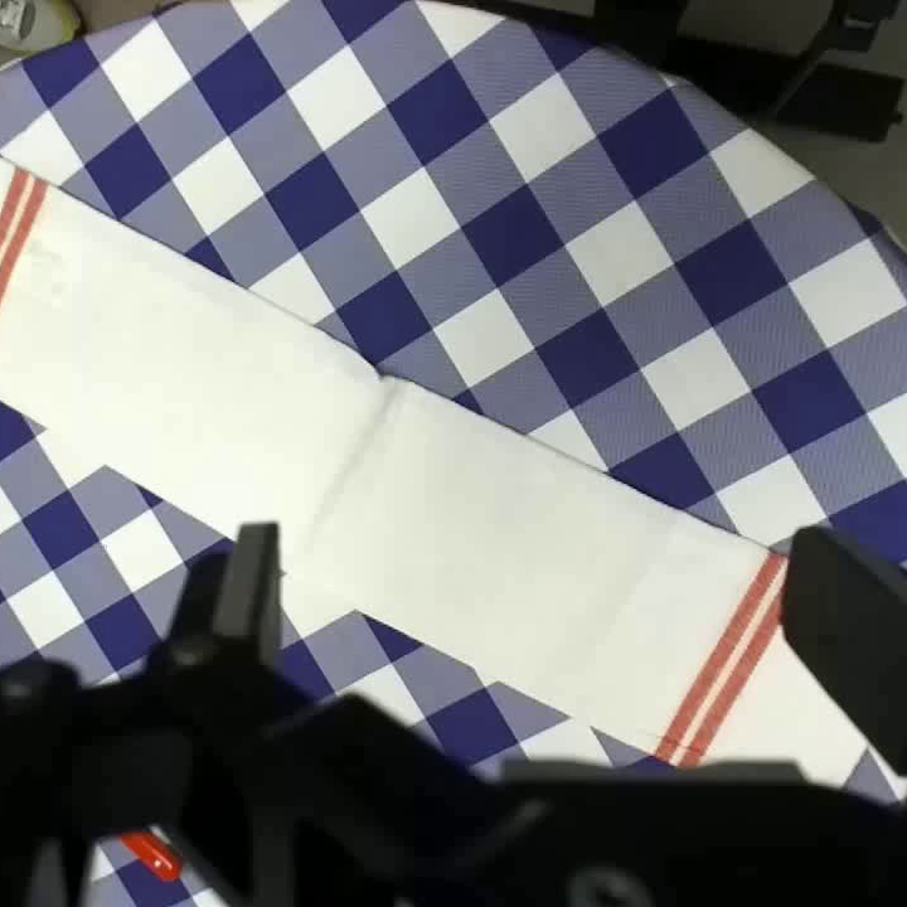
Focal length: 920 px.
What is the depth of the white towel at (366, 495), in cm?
60.0
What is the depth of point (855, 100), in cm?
114.6
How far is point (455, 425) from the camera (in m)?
0.552
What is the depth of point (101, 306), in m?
0.598
